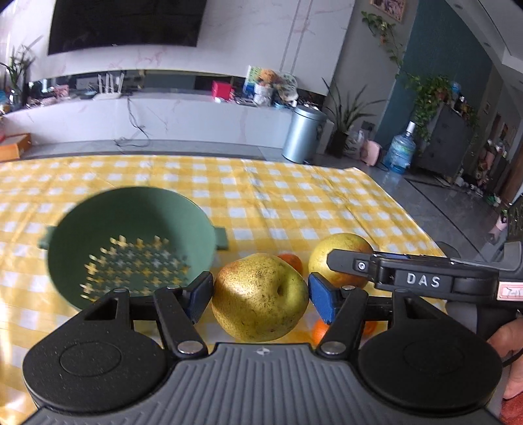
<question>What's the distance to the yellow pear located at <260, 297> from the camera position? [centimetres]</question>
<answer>12.9</answer>
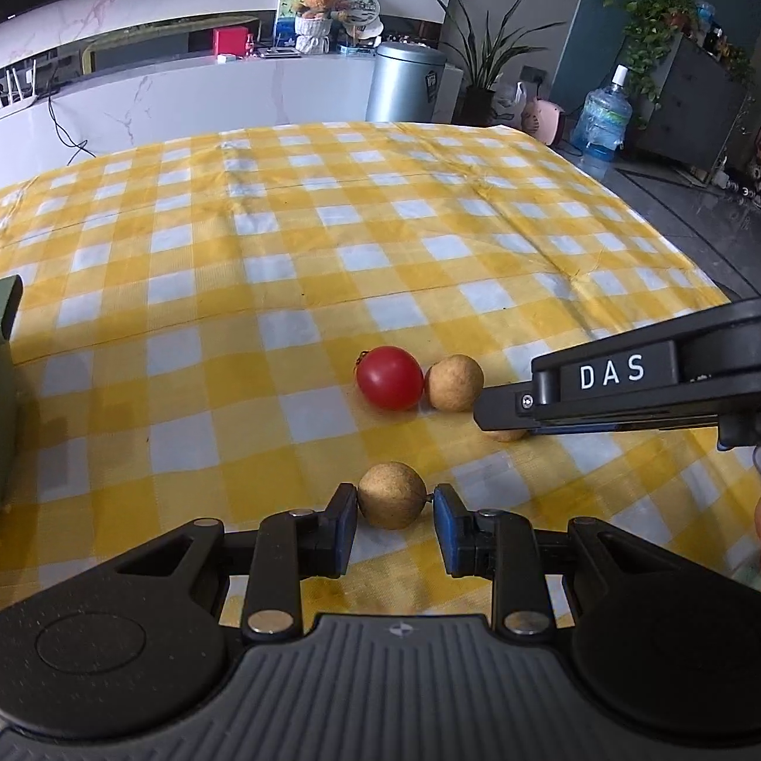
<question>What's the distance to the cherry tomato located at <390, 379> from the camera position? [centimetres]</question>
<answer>19.3</answer>
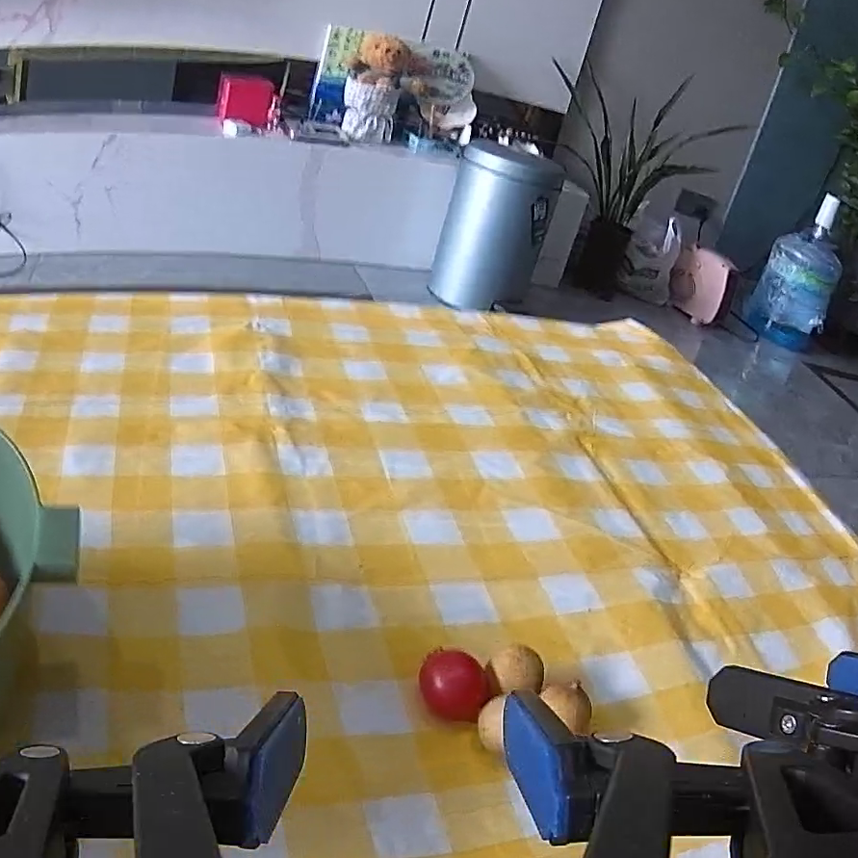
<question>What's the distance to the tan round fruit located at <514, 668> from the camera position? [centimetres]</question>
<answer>30.5</answer>
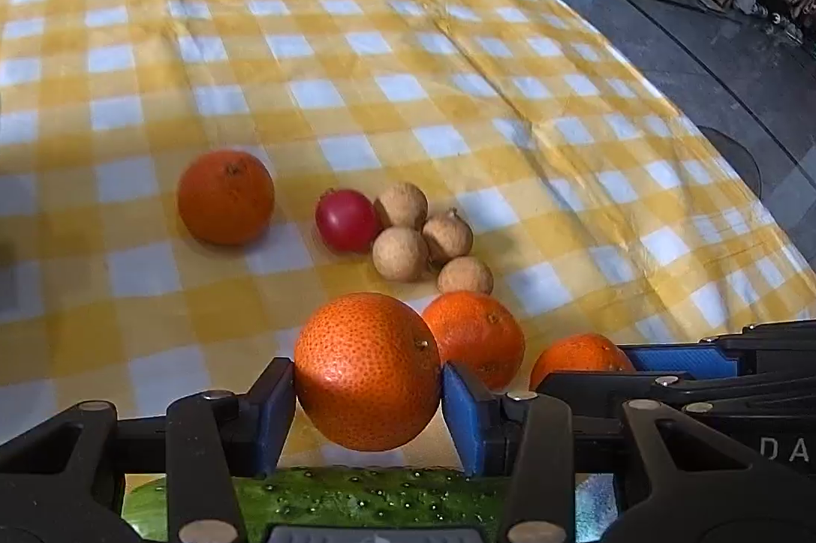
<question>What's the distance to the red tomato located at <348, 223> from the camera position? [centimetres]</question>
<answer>26.0</answer>
